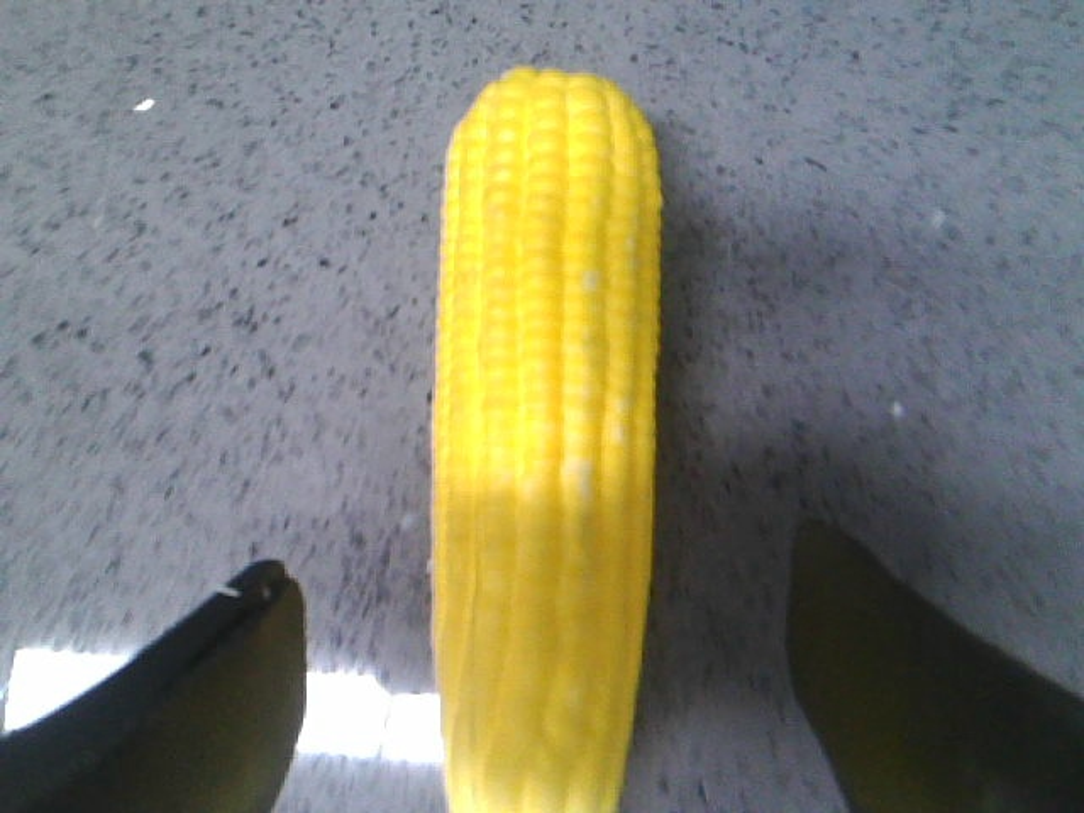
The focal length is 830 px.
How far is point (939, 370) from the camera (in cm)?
21.3
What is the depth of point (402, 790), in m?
0.20
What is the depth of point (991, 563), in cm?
20.6
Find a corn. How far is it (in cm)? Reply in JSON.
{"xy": [547, 322], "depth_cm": 16.5}
